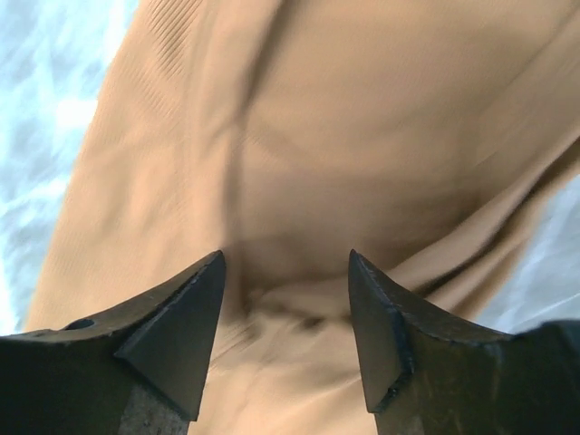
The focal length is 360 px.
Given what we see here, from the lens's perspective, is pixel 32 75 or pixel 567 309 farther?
pixel 567 309

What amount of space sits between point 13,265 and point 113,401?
0.480 feet

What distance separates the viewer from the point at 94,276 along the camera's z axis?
168mm

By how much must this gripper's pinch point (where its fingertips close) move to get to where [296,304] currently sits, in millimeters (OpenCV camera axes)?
(5, 23, 17)

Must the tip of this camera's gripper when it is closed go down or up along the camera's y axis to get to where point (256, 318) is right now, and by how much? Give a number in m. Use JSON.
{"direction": "down", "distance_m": 0.030}

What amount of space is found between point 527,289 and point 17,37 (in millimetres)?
244

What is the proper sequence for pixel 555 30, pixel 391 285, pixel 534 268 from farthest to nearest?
1. pixel 534 268
2. pixel 555 30
3. pixel 391 285

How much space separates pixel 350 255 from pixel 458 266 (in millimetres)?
54

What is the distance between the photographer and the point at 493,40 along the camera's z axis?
13.6cm

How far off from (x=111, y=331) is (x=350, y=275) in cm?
9.2

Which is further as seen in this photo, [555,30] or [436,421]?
[555,30]

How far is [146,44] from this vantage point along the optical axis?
0.460 ft

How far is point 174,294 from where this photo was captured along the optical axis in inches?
3.82

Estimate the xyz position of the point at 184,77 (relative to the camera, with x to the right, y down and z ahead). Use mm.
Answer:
(-46, -56, 143)

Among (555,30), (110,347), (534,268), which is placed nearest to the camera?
(110,347)

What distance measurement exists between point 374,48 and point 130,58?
97 mm

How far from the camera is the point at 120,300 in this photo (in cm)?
17.1

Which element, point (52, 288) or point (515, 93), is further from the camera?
point (52, 288)

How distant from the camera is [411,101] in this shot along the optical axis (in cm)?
14.3

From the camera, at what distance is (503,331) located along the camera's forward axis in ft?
0.558

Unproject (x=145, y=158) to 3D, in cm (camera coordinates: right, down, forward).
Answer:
(-6.5, -2.5, 15.2)

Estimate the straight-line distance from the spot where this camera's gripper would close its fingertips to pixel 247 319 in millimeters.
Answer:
39

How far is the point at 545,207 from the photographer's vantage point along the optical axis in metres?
0.153

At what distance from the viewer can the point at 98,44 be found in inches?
5.53

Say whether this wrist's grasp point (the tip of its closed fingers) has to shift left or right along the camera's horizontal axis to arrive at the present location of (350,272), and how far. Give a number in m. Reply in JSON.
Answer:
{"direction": "right", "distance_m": 0.026}

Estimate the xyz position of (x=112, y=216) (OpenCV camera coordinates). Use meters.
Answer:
(-0.083, 0.000, 0.160)

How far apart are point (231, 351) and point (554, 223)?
0.517 ft
